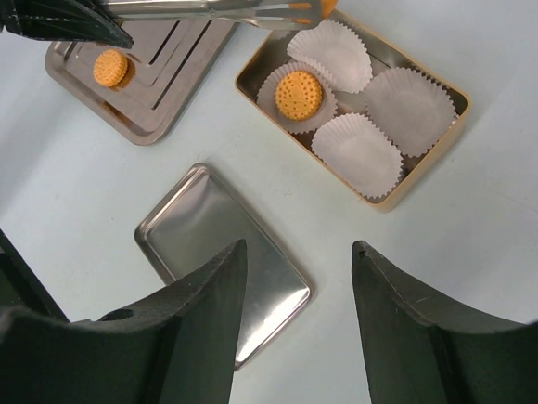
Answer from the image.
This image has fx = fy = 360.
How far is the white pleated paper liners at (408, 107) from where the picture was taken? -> Close to 12.9in.
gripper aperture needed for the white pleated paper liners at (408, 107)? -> Probably around 2.3in.
